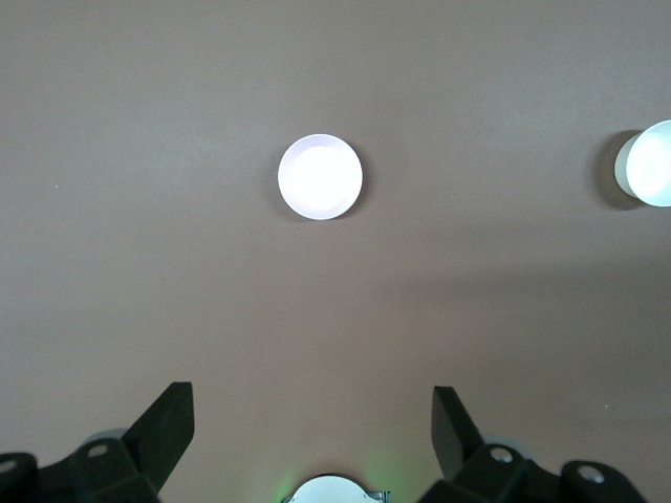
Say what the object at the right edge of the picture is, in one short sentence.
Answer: It is a pale, round container that looks like a cup or small bowl, partly cut off by the edge.
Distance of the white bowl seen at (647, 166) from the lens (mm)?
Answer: 582 millimeters.
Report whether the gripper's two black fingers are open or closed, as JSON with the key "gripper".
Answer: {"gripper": "open"}
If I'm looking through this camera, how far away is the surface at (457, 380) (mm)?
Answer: 670 millimeters.
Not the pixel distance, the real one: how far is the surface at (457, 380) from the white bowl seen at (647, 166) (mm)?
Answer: 429 millimeters.
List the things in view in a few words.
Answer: two pale round containers, black gripper fingers, a white rounded part at the bottom edge, a plain greyish surface
